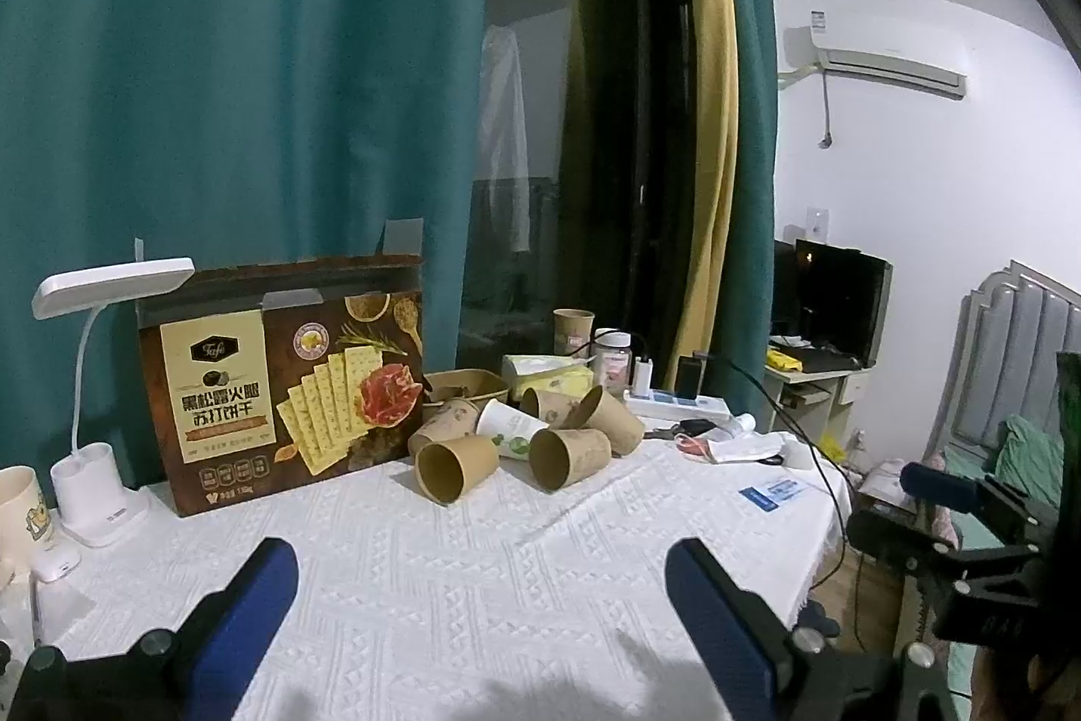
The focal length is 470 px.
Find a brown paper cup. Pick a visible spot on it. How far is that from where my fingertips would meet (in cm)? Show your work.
Where the fingertips would meet: pixel (480, 529), depth ≈ 13.1 cm
Brown paper cup: pixel (562, 456), depth ≈ 53.2 cm
Forward = object depth − fingertip depth = 53.2 − 13.1 = 40.1 cm
Right of the fingertips ≈ 9.4 cm
Down from the fingertips ≈ 2.0 cm
Distance = √(forward² + right² + down²) = √(40.1² + 9.4² + 2.0²) = 41.2 cm
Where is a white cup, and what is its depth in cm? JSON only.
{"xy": [512, 428], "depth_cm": 58.1}
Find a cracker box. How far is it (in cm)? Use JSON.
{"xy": [285, 374], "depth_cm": 46.7}
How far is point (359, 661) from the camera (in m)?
0.30
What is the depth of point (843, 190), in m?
1.49
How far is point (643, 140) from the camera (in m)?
1.10
